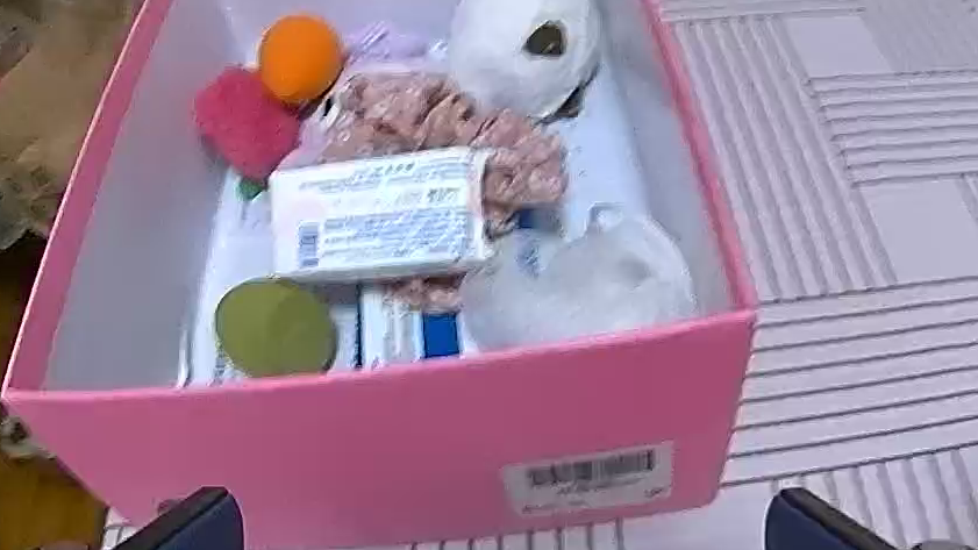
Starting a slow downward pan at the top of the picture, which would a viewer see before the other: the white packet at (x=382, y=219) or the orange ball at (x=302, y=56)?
the orange ball
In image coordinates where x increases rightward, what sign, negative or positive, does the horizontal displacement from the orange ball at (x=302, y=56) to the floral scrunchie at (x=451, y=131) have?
positive
